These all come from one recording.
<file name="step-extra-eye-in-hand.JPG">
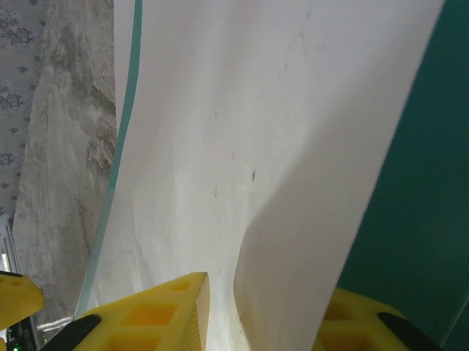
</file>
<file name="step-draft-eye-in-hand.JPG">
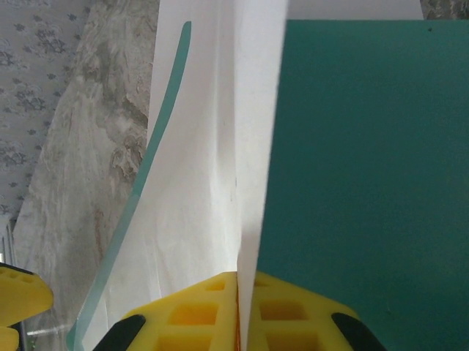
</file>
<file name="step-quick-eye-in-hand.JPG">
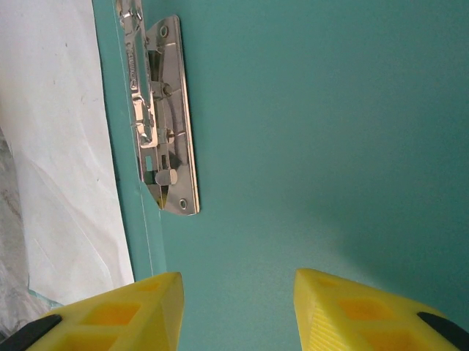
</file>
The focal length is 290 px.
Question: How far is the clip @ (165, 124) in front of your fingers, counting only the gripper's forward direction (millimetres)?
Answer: Approx. 76 millimeters.

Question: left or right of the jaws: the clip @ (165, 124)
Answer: Left.

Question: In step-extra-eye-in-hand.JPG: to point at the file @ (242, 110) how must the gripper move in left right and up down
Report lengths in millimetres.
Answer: 2 millimeters right, 42 millimeters up.

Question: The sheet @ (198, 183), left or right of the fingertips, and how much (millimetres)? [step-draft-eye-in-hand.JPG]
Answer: 25 millimeters left.

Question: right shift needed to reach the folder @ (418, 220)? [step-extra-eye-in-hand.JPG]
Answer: Yes.

